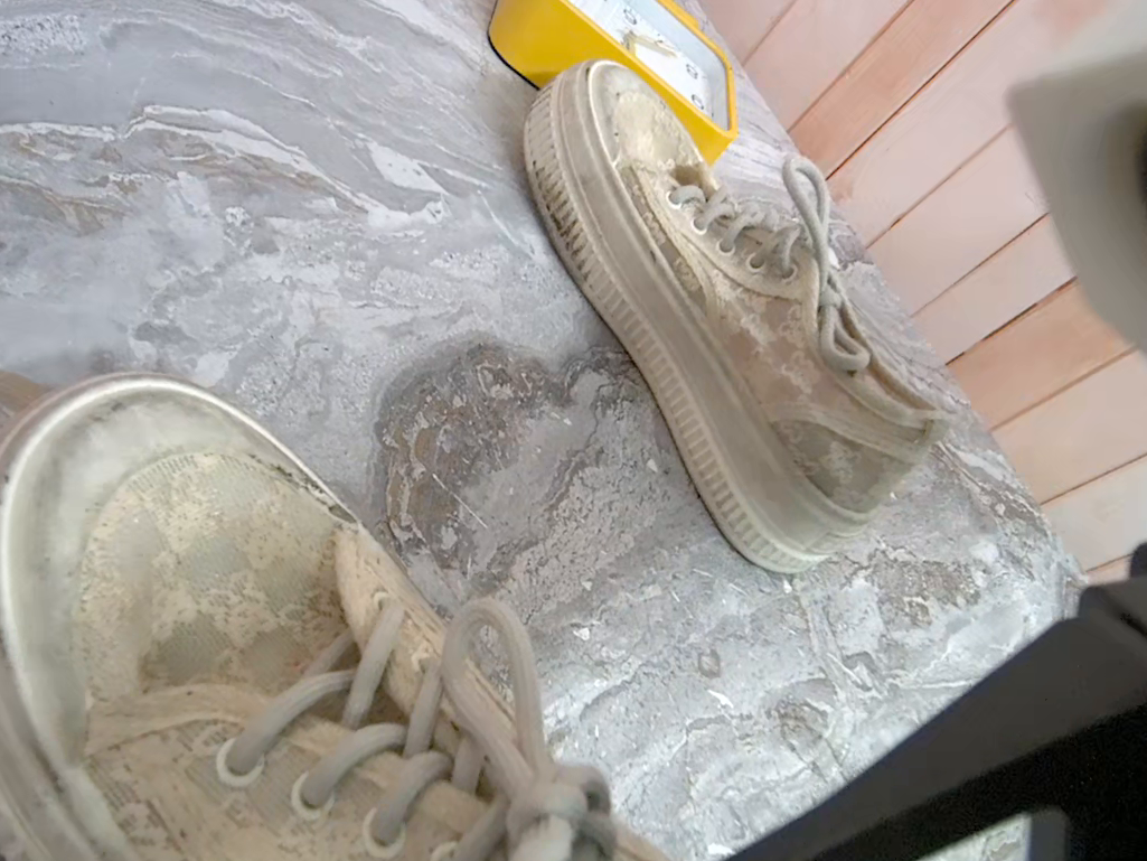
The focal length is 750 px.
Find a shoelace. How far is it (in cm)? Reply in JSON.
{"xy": [774, 231], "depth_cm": 32.0}
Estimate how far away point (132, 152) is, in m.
0.250
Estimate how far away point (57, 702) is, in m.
0.133
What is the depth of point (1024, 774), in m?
0.096
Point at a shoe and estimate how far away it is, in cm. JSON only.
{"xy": [707, 277], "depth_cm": 31.3}
